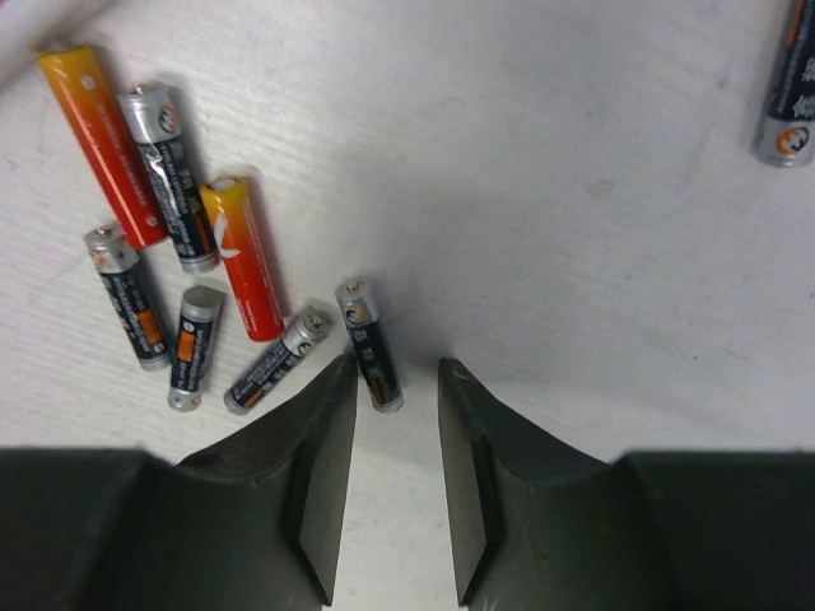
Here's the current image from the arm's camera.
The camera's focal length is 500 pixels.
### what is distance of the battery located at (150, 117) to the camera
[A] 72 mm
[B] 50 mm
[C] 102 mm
[C] 102 mm

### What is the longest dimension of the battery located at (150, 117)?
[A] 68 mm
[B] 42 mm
[B] 42 mm

